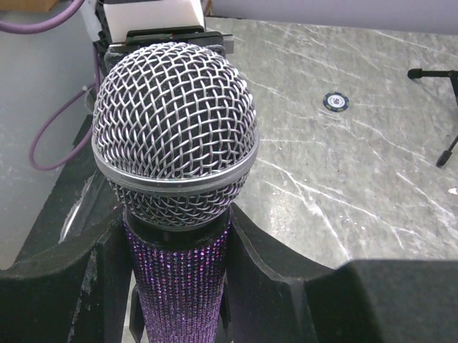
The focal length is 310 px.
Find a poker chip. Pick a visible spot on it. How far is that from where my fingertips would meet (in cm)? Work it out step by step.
Where the fingertips would meet: pixel (179, 209), depth: about 14.9 cm
Poker chip: pixel (334, 100), depth: about 50.3 cm
Ahead = object depth - fingertip depth = 50.3 - 14.9 = 35.4 cm
Right of the fingertips: about 23.8 cm
Down from the fingertips: about -13.2 cm
Total distance = sqrt(ahead^2 + right^2 + down^2) = sqrt(35.4^2 + 23.8^2 + (-13.2)^2) = 44.7 cm
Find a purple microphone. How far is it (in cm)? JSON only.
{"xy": [176, 138], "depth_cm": 7.8}
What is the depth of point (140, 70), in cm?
8.2
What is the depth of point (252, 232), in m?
0.101
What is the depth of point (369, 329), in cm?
3.1
